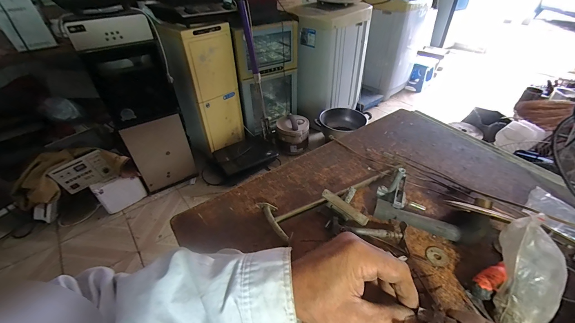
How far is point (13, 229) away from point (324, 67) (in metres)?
1.836

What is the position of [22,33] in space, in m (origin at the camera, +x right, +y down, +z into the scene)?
(-0.777, -0.377, 0.748)

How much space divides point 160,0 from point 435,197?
51.26 inches

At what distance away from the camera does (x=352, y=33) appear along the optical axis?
1628 millimetres

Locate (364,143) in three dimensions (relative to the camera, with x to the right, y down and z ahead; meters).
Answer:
(0.162, -0.038, 0.538)

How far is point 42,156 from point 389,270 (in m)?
1.387

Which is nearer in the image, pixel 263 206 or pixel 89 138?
pixel 263 206

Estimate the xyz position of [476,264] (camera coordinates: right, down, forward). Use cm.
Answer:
(25.9, 14.2, 35.0)

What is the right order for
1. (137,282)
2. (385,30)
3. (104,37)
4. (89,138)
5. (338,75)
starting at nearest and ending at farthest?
(137,282), (104,37), (89,138), (338,75), (385,30)

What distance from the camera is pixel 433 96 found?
2504mm

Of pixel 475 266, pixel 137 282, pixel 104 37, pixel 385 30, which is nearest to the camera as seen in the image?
pixel 137 282

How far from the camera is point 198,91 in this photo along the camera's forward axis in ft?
4.291

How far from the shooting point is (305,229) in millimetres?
394

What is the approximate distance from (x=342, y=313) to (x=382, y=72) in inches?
90.76

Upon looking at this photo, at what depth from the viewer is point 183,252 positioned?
0.279 meters

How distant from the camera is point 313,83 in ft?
5.607

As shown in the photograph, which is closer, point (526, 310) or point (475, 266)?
point (526, 310)

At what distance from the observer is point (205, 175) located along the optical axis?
1.522 meters

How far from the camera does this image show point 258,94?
1.614 metres

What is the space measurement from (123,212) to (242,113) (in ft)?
2.841

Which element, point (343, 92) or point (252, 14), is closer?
point (252, 14)

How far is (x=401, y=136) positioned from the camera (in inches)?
22.09

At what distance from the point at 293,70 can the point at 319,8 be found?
0.462 meters
